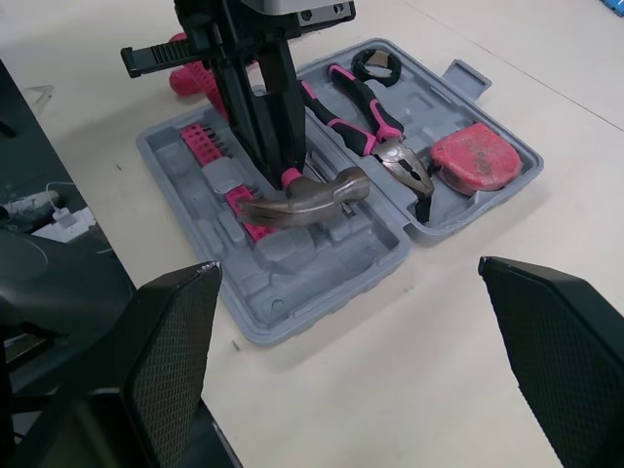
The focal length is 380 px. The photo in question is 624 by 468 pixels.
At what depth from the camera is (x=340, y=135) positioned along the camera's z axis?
0.313 m

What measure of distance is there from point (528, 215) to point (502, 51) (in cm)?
22.9

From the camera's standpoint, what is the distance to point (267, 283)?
251mm

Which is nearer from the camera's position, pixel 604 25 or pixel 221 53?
pixel 221 53

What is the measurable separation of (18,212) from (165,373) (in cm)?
131.6

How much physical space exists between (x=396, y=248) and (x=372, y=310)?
44 mm

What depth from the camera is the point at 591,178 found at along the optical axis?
0.313 m

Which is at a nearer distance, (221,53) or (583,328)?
(583,328)

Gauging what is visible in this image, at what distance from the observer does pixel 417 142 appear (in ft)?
1.019

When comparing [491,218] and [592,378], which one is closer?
[592,378]

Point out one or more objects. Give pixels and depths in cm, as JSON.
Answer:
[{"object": "case", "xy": [303, 293], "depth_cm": 24.9}]

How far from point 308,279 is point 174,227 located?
0.111 metres

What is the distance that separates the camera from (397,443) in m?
0.209

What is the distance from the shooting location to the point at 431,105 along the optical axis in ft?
1.102

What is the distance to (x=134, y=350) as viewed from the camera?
2.42 inches

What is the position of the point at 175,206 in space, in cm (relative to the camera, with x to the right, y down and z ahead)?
(-9.9, -2.3, 27.2)

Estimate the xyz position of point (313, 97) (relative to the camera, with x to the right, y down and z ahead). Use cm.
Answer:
(-0.2, -12.1, 33.2)

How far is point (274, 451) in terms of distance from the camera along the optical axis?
0.680 feet
